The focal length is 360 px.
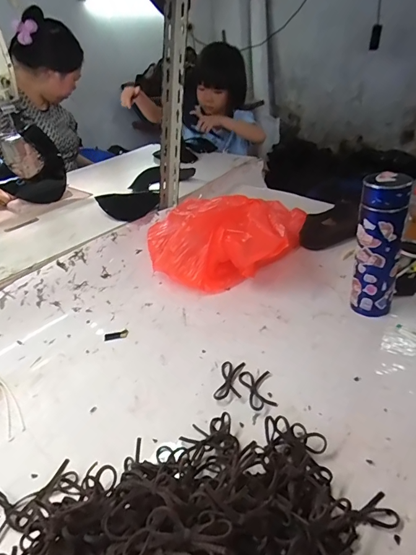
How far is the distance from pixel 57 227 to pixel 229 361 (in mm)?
551

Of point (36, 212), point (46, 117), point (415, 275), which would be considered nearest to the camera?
point (415, 275)

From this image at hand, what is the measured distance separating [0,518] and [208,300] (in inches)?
16.92

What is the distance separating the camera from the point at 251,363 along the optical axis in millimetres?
542

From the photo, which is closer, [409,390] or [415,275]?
[409,390]

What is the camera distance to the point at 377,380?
491 mm

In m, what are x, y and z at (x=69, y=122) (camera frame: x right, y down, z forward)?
(-0.514, -0.573, 1.340)

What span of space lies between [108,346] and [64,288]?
0.169m

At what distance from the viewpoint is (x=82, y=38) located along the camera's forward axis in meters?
2.179

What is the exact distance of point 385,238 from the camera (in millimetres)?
520

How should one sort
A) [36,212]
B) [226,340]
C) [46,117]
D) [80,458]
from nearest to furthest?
[80,458] < [226,340] < [36,212] < [46,117]

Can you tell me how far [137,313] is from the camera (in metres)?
0.677

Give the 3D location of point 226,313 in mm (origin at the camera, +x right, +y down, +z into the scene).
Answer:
(34, 64, 650)

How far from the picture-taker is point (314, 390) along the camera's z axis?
49.1 centimetres

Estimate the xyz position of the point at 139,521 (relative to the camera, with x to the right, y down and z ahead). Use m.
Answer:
(-0.061, 0.219, 0.325)

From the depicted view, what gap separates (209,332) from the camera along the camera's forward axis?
613 mm

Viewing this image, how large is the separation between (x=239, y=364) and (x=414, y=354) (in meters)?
0.248

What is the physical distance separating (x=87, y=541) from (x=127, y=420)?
0.560 feet

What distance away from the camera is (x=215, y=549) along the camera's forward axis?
0.944ft

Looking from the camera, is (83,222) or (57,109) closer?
(83,222)

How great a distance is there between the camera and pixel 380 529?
347 millimetres

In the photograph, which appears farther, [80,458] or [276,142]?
[276,142]

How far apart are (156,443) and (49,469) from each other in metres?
0.130
